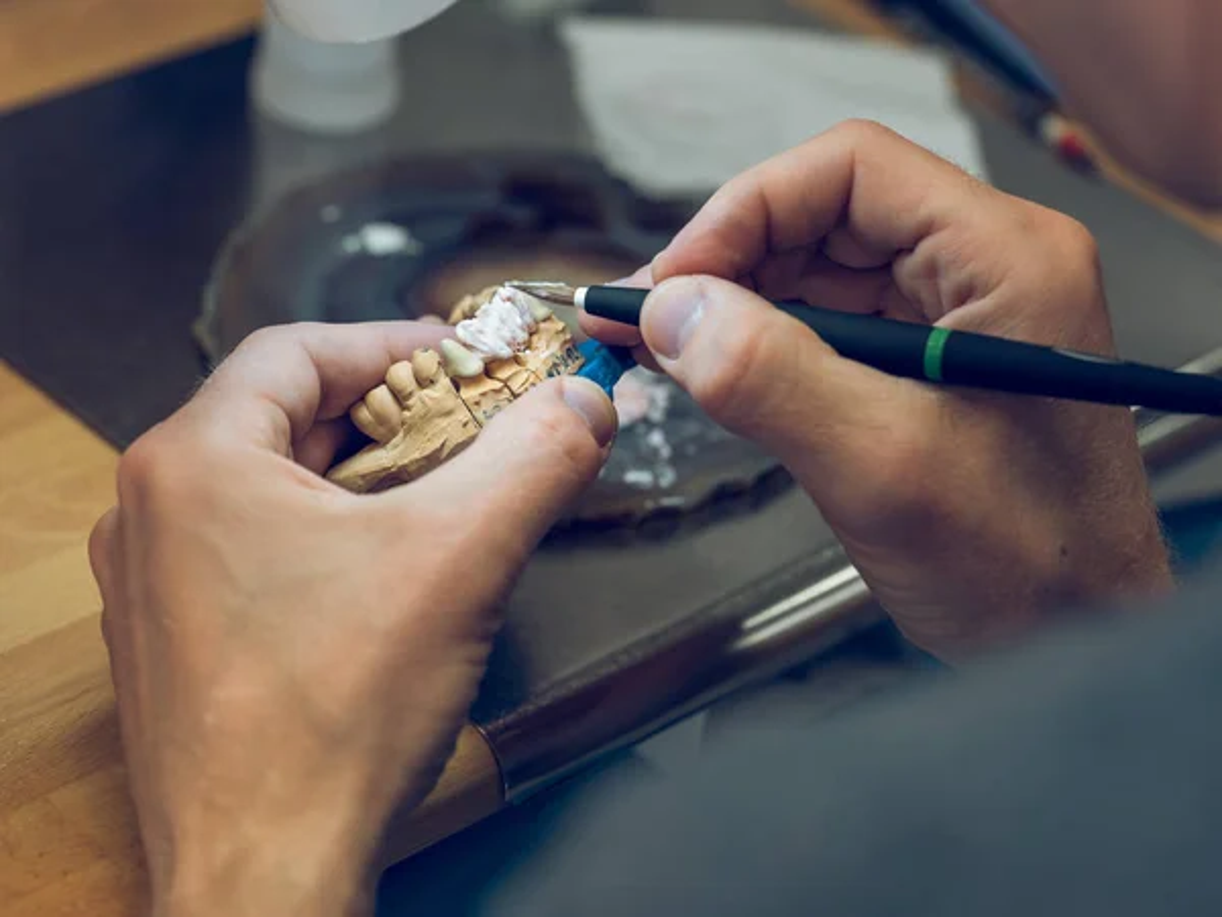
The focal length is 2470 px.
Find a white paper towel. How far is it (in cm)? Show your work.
Position in the image: (746, 98)
Endpoints: (579, 94), (958, 106)
Span in pixels = √((958 - 579)² + (106 - 94)²) = 379 px
Physical span ≈ 17.0 cm
Distance from the camera = focal length × physical span / span in pixels = 2470 × 17.0 / 379 = 110.8 cm
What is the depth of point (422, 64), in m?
1.105
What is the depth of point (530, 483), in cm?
71.3
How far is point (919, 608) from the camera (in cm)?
80.9
